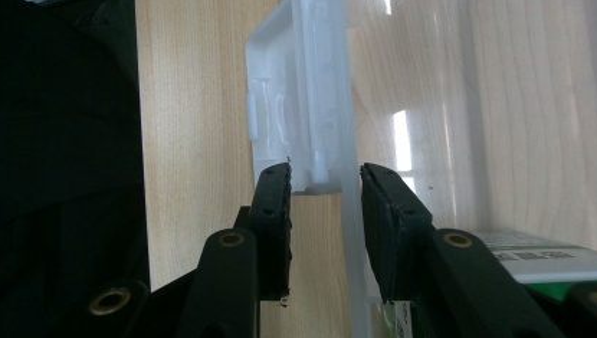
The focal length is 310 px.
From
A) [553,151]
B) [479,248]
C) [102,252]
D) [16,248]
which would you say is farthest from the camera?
[102,252]

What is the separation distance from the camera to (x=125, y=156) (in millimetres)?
228

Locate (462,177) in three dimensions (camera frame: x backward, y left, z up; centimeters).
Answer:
(-17.2, -9.1, -0.5)

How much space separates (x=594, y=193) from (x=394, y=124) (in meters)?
0.112

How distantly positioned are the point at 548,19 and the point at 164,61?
0.223 metres

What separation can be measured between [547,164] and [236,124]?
17.5 centimetres

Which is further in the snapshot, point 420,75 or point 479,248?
point 420,75

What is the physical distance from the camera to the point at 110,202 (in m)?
0.220

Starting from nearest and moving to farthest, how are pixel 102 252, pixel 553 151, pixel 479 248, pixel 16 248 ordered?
pixel 479 248, pixel 553 151, pixel 16 248, pixel 102 252

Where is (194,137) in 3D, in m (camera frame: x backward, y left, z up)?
(-0.187, 0.062, 0.019)

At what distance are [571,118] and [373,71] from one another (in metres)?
0.111

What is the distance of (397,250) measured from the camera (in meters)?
0.072

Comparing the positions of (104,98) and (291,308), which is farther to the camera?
(104,98)

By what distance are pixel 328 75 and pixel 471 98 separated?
12.5cm

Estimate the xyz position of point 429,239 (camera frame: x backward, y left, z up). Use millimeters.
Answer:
(-70, -29, -16)

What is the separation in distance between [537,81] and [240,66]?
168 millimetres

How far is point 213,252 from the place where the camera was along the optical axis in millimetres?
66

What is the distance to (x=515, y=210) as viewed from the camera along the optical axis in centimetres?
16.9

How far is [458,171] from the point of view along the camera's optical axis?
0.173m

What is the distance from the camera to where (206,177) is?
0.608ft

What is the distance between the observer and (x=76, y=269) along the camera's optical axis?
0.702 ft

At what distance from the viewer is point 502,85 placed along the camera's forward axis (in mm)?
173
